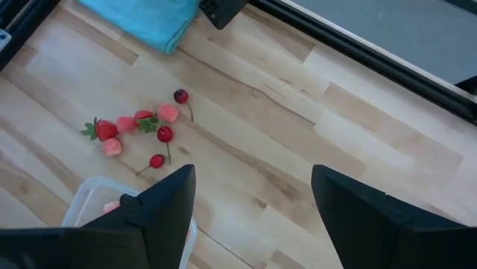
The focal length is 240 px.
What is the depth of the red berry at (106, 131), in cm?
39.6
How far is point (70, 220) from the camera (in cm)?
37.7
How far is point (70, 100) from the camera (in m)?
0.419
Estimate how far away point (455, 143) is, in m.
0.362
